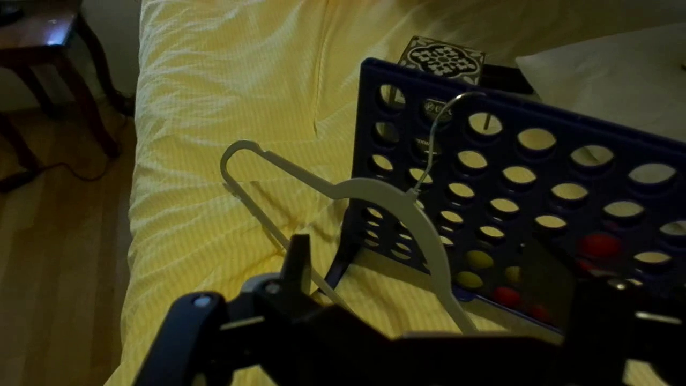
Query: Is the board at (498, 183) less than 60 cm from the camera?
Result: Yes.
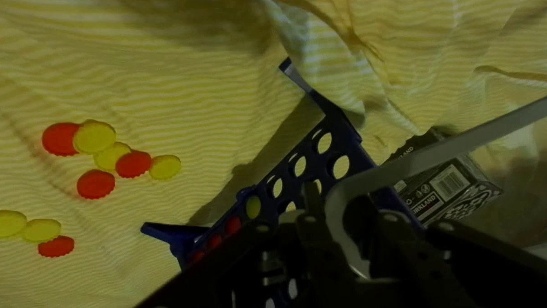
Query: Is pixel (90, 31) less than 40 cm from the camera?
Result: Yes.
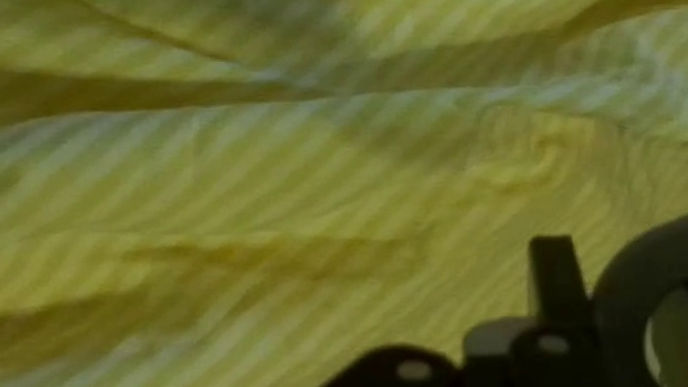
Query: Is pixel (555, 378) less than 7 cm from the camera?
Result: No.
